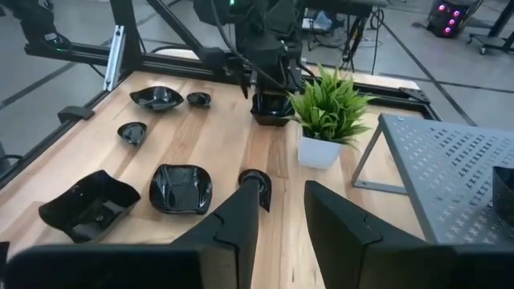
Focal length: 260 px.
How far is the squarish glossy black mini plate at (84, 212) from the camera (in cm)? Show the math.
Actual size ≈ 7.5 cm
Opposite edges: (75, 184), (107, 232)
Size in pixels = sqrt((107 - 75)^2 + (232 - 184)^2) = 58 px
Distance = focal length * actual size / size in pixels = 260 * 7.5 / 58 = 33.6 cm
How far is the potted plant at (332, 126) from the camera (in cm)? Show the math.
Actual size ≈ 11.0 cm
Opposite edges: (301, 95), (352, 146)
Size in pixels = sqrt((352 - 301)^2 + (146 - 95)^2) = 72 px
Distance = focal length * actual size / size in pixels = 260 * 11.0 / 72 = 39.7 cm
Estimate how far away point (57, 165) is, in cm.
40.9
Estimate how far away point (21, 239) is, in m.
0.315
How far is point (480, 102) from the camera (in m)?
2.652
